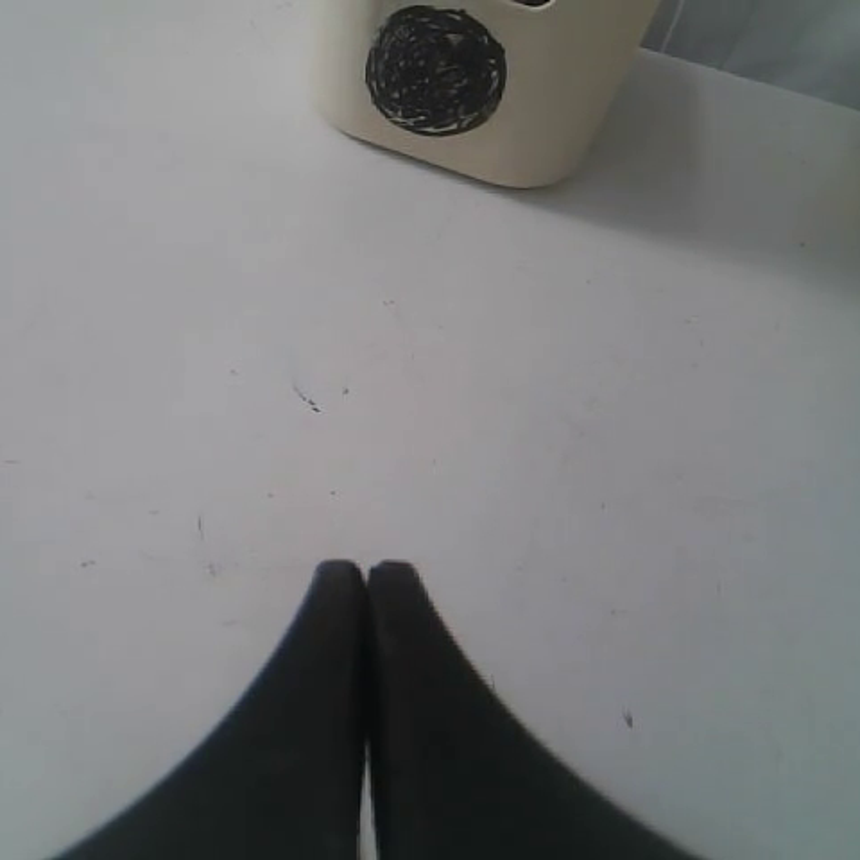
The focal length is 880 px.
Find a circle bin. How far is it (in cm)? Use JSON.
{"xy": [493, 90], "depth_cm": 42.5}
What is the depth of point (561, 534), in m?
0.305
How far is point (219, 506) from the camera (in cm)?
28.2
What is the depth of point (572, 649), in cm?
27.2
